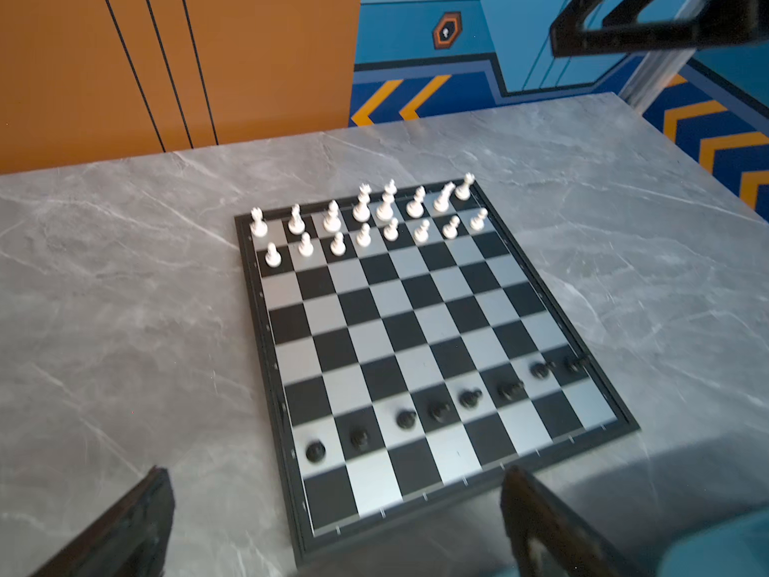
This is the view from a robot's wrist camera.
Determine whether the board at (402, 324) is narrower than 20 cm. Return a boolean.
False
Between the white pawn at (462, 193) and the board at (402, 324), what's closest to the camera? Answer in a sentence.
Between the white pawn at (462, 193) and the board at (402, 324), the lens is nearest to the board.
